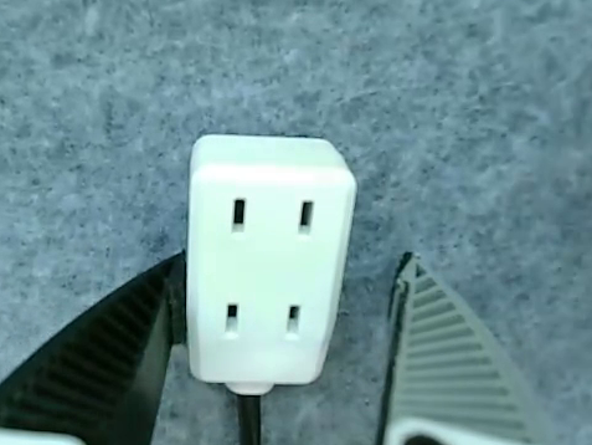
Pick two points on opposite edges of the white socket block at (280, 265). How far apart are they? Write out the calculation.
True size ≈ 3.0 cm
Edges: (188, 262), (343, 268)
Apparent size = sqrt((343 - 188)^2 + (268 - 262)^2) = 155 px
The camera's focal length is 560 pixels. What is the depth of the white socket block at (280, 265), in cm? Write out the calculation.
Distance = focal length * true size / apparent size = 560 * 3.0 / 155 = 10.8 cm
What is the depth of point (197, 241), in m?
0.105
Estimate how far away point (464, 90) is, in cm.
11.3
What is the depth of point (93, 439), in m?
0.080
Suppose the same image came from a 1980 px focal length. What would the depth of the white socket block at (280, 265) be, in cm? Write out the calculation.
Distance = focal length * true size / apparent size = 1980 * 3.0 / 155 = 38.3 cm
